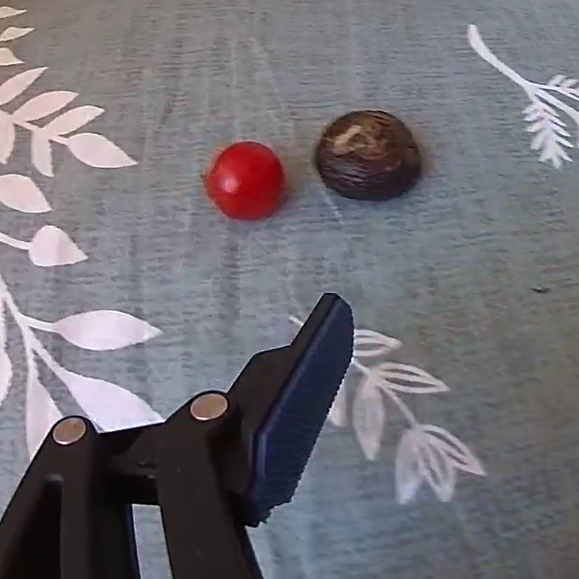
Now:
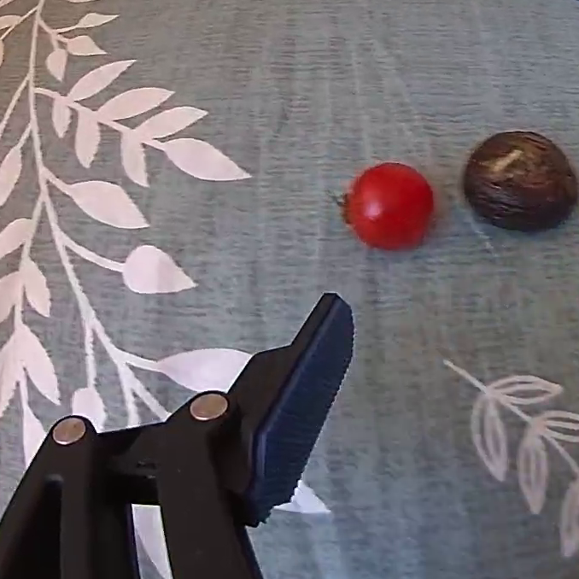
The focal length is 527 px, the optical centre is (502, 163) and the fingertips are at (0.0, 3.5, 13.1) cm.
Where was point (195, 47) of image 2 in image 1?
[97, 53]
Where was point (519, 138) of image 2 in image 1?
[363, 116]
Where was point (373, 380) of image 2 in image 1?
[227, 333]
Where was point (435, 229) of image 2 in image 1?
[288, 201]
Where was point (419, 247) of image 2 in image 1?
[272, 217]
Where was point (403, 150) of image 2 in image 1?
[268, 134]
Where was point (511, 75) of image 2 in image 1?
[375, 63]
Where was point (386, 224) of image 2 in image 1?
[241, 196]
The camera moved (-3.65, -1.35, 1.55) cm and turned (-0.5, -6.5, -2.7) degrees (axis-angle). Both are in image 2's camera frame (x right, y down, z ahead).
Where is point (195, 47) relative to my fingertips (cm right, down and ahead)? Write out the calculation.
Match in image 1: (97, 53)
Lens distortion: too large to triangulate
Depth by eye ~ 21.8 cm
Right of the camera ~ -14.8 cm
Down from the camera ~ -5.6 cm
From the fingertips = (right, down, depth) - fingertips = (-14.8, -5.6, 21.8) - (0.0, 3.5, 13.1) = (-14.8, -9.1, 8.7) cm
Would the fingertips close on that exact spot? no
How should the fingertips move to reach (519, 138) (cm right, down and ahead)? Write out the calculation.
Match in image 1: (363, 116)
Lens distortion: small
Corrected for the turn = (363, 116) rotated by (0.5, 6.5, 2.7) degrees = (428, 108)
Shift in x = 428 - 519 = -91 px
Pixels from centre = 428 - 502 = -74 px
Depth = (focal length * move right - pixels from centre * move ahead) / shift = (527 * (-3.65) - (-74) * 1.55) / (-91) = (-1923.55 - (-114.7)) / (-91) = -1808.85 / (-91) = 19.9 cm
Right of the camera = (x - centre x) * depth / focal length = (519 - 502) * 19.9 / 527 = 0.6 cm
Down from the camera = (y - centre y) * depth / focal length = (138 - 163) * 19.9 / 527 = -0.9 cm
From the fingertips = (right, down, depth) - fingertips = (0.6, -0.9, 19.9) - (0.0, 3.5, 13.1) = (0.6, -4.4, 6.8) cm
Would the fingertips close on that exact spot? no
